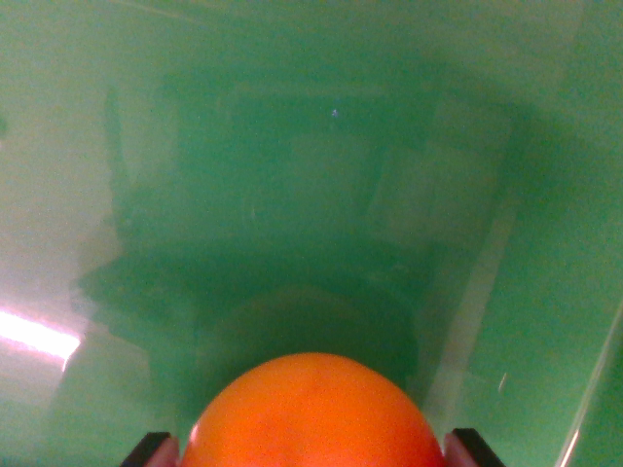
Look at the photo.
- Please report the distance between the lens and the spot at pixel x=416, y=113. Roughly is fine. Say it as you would aloud.
- one hundred fifty millimetres
- Compute the depth of the spot at pixel x=103, y=298 in camera coordinates. Roughly is fine. Say it as you would aloud.
- one hundred fifty millimetres
- Give me the depth of the spot at pixel x=421, y=397. Roughly is fine. Say it as you would aloud.
- one hundred sixty-seven millimetres
- How far is the spot at pixel x=83, y=424 from where the picture was taken? Roughly is fine. Say it as you would aloud.
- one hundred fifty-six millimetres
- Estimate depth: the spot at pixel x=431, y=110. Roughly is fine. Say it as you would aloud.
- one hundred fifty millimetres
